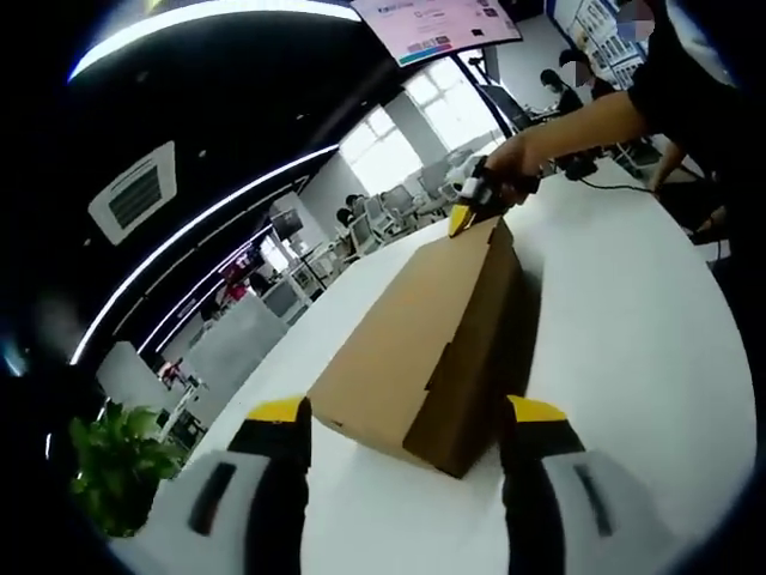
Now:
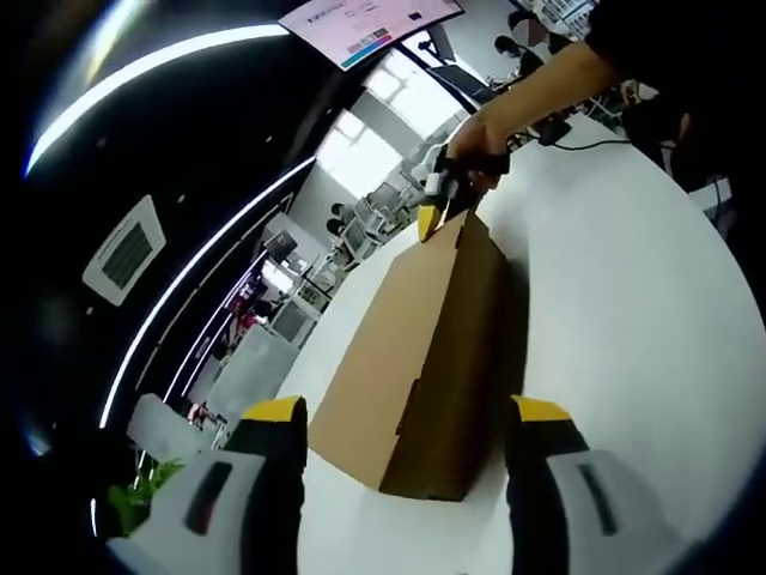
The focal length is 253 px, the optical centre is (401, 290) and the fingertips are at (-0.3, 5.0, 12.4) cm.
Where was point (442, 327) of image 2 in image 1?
[467, 315]
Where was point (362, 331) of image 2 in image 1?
[375, 312]
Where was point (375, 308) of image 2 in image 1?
[392, 291]
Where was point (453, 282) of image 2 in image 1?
[482, 274]
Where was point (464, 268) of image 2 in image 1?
[491, 266]
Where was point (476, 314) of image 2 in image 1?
[496, 308]
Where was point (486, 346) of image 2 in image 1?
[499, 341]
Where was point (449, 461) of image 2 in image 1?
[458, 439]
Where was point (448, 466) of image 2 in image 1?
[456, 444]
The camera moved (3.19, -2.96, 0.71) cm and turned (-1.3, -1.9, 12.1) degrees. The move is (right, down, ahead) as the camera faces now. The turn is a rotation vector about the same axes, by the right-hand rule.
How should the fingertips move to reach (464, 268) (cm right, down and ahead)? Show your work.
Match in image 1: (491, 266)
Lens distortion: too large to triangulate
Estimated depth ≈ 23.3 cm
Right of the camera ≈ 6.0 cm
Down from the camera ≈ -2.0 cm
Offset = (right, down, depth) − fingertips = (6.0, -2.0, 23.3) − (-0.3, 5.0, 12.4) = (6.3, -7.0, 10.9) cm
Would the fingertips close on that exact spot? no
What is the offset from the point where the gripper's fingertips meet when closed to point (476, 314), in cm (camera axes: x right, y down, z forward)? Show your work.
Match in image 1: (496, 308)
Lens distortion: small
Corrected for the turn = (496, 308) rotated by (1.3, 1.9, -12.1) degrees = (507, 281)
Parallax in y = 281 − 314 = -33 px
Pixels from centre = 281 − 290 = -9 px
Depth = (focal length × move down − pixels from centre × move ahead) / parallax = (253 × (-2.96) − (-9) × 0.71) / (-33) = (-748.88 − (-6.39)) / (-33) = -742.49 / (-33) = 22.5 cm
Right of the camera ≈ 7.0 cm
Down from the camera ≈ 2.2 cm
Offset = (right, down, depth) − fingertips = (7.0, 2.2, 22.5) − (-0.3, 5.0, 12.4) = (7.3, -2.8, 10.1) cm
Would the fingertips close on that exact spot? no
